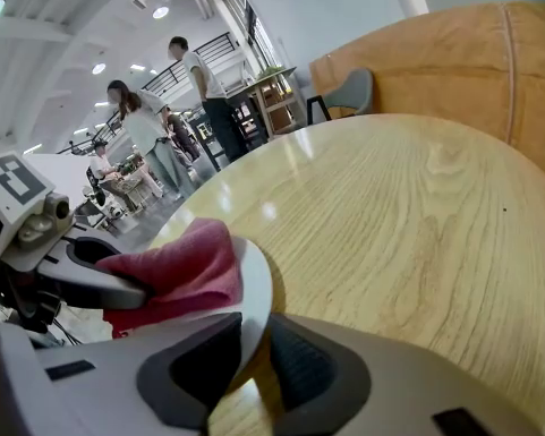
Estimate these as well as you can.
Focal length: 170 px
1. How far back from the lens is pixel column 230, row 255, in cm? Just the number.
14.5
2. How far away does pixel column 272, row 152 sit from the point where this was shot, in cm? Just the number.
36.1
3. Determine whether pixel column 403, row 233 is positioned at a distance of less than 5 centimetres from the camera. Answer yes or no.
no
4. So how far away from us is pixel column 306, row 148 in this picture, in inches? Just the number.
12.0
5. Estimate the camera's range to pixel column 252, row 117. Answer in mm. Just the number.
2022
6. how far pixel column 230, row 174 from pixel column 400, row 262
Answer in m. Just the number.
0.336
